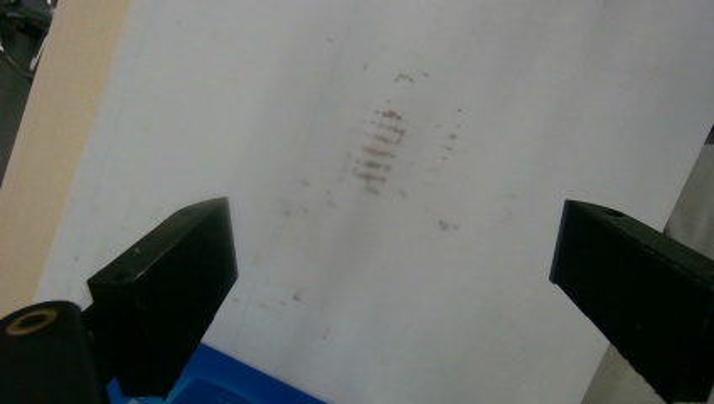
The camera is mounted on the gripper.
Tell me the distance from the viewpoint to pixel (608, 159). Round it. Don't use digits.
Twenty-nine centimetres.

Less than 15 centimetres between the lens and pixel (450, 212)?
No.

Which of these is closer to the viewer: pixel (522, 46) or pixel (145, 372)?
Pixel (145, 372).

